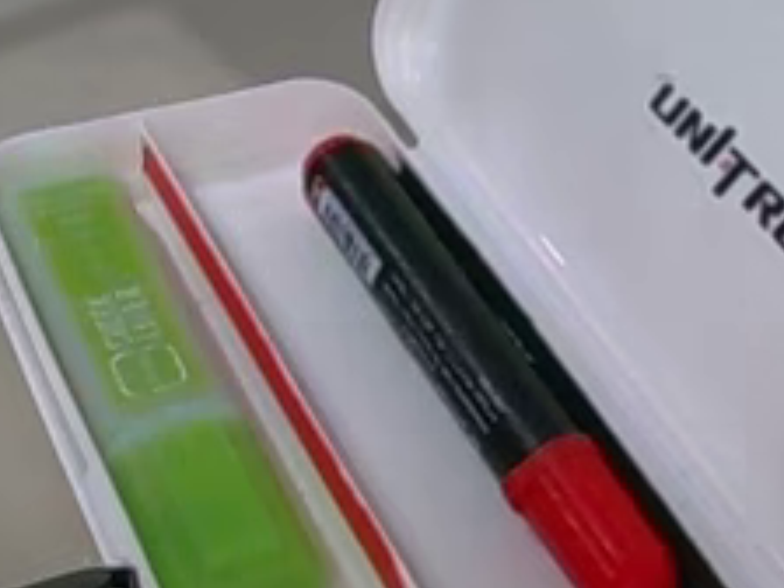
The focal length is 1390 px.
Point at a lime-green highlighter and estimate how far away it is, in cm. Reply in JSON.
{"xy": [236, 561], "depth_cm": 23.1}
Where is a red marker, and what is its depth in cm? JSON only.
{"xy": [558, 474], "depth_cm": 23.9}
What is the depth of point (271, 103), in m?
0.315
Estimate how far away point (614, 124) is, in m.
0.259
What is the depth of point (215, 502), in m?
0.237
